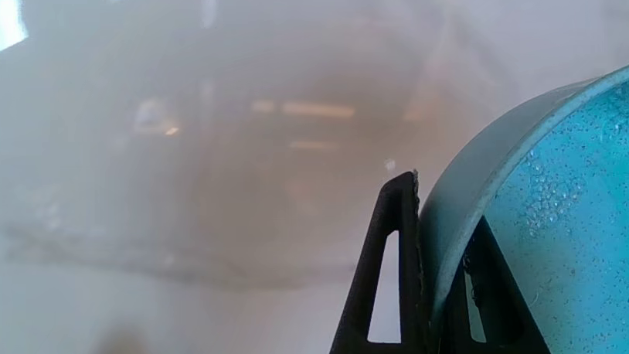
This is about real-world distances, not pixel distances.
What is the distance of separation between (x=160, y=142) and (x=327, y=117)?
131mm

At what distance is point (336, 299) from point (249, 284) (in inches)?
3.29

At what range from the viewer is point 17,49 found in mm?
378

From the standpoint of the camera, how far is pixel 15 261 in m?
0.404

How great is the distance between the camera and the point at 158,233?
420 millimetres

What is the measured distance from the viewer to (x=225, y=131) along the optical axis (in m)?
0.411

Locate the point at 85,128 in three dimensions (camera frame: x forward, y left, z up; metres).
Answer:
(0.395, 0.167, 0.035)

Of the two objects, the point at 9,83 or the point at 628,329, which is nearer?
the point at 628,329

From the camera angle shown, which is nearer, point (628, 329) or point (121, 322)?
point (628, 329)

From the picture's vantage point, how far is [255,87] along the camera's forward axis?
40.7cm

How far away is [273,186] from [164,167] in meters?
0.087

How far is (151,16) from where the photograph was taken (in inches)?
15.19

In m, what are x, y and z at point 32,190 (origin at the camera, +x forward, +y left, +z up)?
(0.397, 0.207, -0.011)

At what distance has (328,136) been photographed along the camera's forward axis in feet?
1.393

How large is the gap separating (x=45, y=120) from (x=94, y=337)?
7.02 inches

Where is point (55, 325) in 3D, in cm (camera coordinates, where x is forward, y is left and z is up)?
(42.1, 20.8, -12.1)

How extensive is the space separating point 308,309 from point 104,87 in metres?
0.252

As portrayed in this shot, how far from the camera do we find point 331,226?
0.453 meters

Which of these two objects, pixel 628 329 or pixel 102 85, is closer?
pixel 628 329

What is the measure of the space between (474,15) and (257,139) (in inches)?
7.58

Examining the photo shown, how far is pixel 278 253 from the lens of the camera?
448 mm
